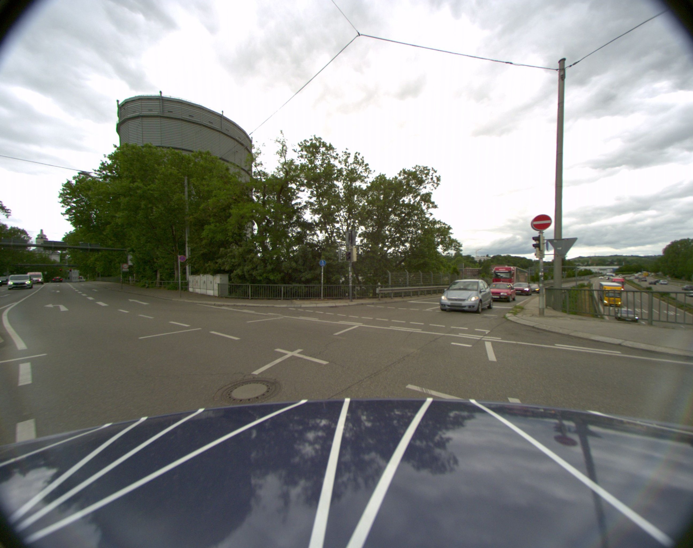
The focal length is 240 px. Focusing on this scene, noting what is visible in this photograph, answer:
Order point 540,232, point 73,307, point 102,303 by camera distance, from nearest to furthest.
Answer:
point 540,232, point 73,307, point 102,303

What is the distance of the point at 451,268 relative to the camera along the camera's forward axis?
3850 cm

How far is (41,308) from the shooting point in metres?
13.6

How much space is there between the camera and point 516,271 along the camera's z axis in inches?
1449

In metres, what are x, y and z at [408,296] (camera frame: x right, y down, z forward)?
(5.24, 1.68, 20.97)

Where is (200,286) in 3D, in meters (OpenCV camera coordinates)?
(-12.19, 0.82, 20.06)

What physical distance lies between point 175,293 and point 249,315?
47.5ft

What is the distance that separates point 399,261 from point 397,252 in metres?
1.18

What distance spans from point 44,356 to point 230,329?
389 centimetres

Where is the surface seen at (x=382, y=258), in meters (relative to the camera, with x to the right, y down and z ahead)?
(3.44, -1.81, 24.44)

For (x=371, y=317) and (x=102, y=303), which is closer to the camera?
(x=371, y=317)

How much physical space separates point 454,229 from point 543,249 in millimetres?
23211

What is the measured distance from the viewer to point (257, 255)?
16.5 m

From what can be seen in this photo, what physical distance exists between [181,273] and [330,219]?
18.2 metres

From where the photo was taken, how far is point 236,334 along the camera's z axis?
24.3 ft

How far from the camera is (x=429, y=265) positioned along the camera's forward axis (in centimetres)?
2513

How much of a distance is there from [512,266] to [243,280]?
38.9 meters

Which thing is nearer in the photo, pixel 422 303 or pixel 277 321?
pixel 277 321

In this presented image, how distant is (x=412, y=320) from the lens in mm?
9746

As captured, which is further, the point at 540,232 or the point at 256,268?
the point at 256,268

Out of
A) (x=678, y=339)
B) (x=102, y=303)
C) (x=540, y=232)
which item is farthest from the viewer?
(x=102, y=303)

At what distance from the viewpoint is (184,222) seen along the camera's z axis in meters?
21.6

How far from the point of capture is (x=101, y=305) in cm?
1443
